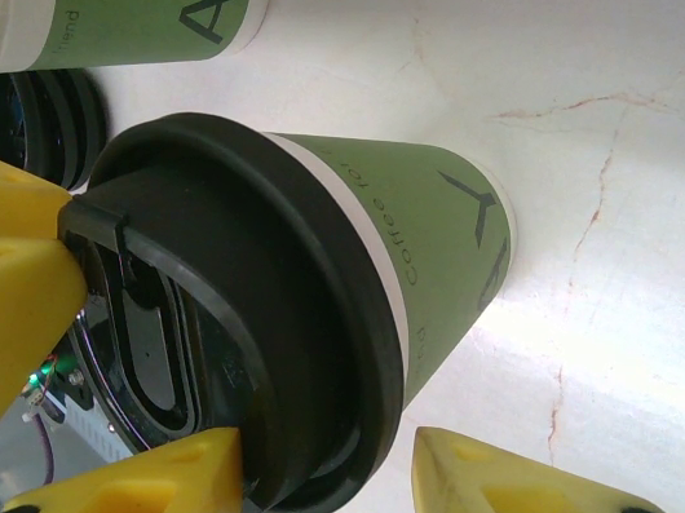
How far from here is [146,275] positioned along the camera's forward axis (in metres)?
0.09

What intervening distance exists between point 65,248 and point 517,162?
0.14 m

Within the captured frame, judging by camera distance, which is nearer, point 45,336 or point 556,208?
point 45,336

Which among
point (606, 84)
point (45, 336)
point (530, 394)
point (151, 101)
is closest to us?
point (45, 336)

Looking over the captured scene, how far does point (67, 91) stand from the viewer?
283 mm

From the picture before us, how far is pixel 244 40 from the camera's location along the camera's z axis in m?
0.22

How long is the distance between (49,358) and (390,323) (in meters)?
0.43

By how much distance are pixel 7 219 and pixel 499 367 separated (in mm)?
164

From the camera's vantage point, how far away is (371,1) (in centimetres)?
18.7

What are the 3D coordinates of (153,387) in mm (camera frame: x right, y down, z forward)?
(-40, 28, 106)

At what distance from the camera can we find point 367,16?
18.9 centimetres

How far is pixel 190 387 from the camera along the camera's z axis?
0.314 feet

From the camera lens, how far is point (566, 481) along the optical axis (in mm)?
70

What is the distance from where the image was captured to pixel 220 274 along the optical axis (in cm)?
8.0

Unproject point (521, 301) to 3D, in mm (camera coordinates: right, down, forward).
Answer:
(62, 16, 179)

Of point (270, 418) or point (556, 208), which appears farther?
point (556, 208)

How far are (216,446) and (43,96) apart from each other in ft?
0.88
